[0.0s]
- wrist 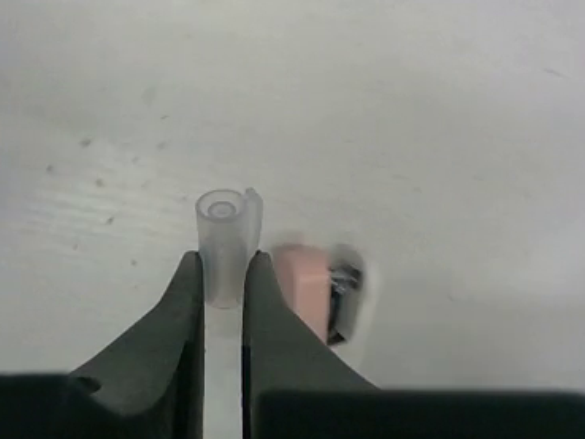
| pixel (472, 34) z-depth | 33.1 centimeters |
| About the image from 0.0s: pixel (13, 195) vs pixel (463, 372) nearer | Pixel (13, 195) |
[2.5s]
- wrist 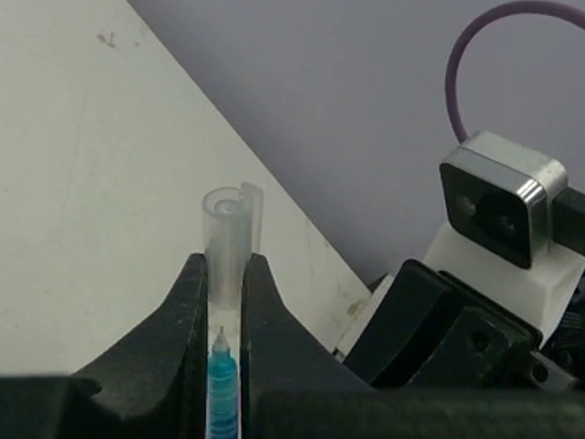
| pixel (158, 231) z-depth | 59.2 centimeters |
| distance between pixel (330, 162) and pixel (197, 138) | 18.3 centimeters |
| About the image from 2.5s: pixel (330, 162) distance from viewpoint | 81.1 centimeters |
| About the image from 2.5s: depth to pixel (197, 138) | 73.0 centimeters |
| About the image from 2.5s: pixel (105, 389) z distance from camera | 7.2 centimeters |
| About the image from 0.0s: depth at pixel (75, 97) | 23.6 centimeters |
